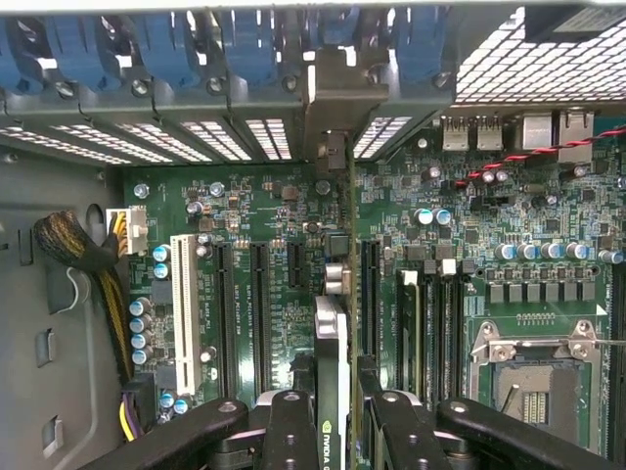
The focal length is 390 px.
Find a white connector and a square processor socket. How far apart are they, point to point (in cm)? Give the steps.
White connector: at (180, 304), depth ≈ 20.4 cm
Square processor socket: at (532, 377), depth ≈ 21.9 cm
Gap across the image ≈ 20.2 cm
Depth gap = 21.9 - 20.4 = 1.5 cm
Straight-line distance = sqrt(gap across the image^2 + depth gap^2) = sqrt(20.2^2 + 1.5^2) = 20.3 cm
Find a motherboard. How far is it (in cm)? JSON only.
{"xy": [274, 206], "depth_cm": 21.5}
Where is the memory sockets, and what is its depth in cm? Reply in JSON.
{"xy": [430, 323], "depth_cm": 21.8}
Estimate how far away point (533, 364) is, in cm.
21.9
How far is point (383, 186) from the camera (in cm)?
21.5
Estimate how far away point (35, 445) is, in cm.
15.2
